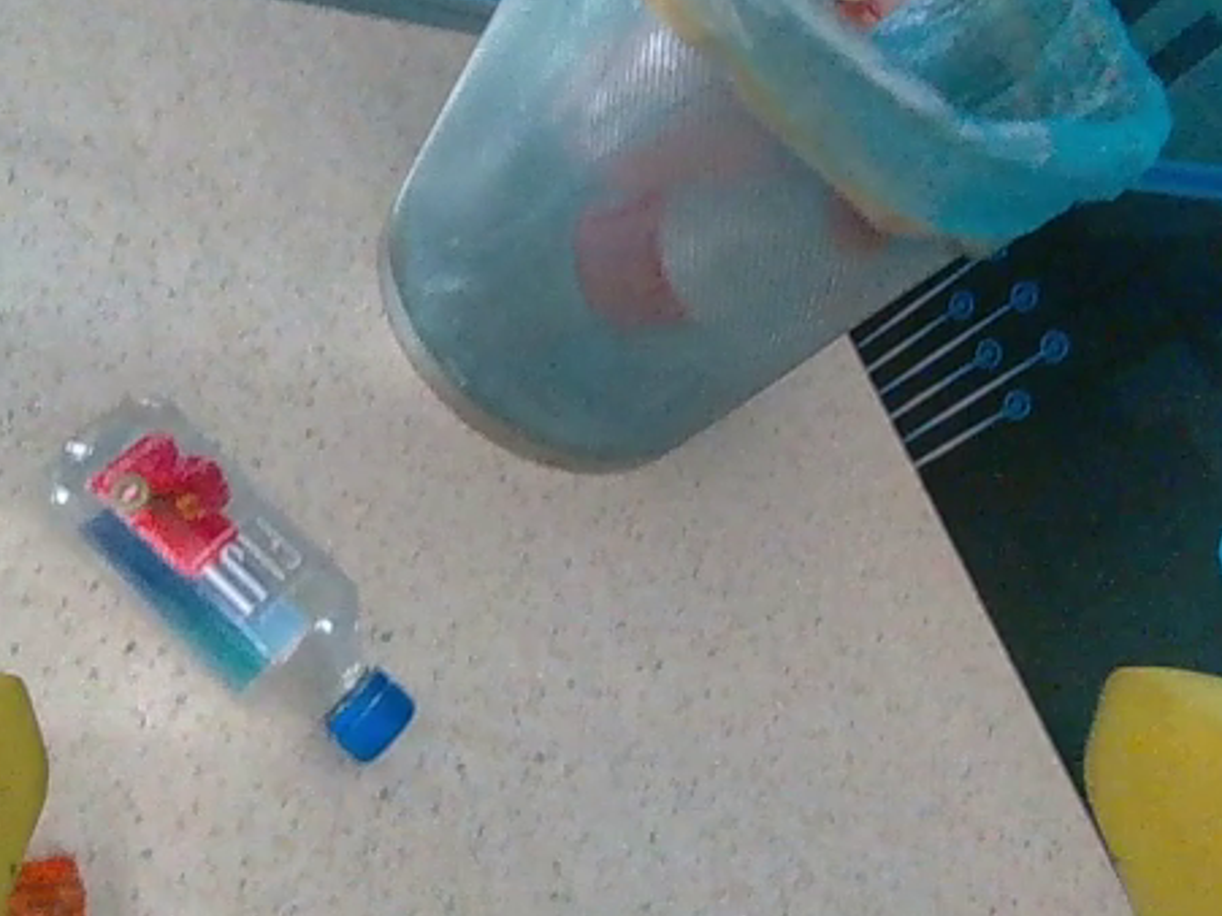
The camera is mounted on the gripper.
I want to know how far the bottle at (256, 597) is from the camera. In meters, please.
Close to 0.379 meters.
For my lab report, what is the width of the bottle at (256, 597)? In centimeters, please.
Looks like 5.6 centimeters.
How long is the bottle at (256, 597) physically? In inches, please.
I'd guess 6.3 inches.
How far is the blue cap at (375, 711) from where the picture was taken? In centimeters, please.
Estimated at 39.0 centimeters.
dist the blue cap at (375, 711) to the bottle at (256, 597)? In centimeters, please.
My estimate is 6.2 centimeters.
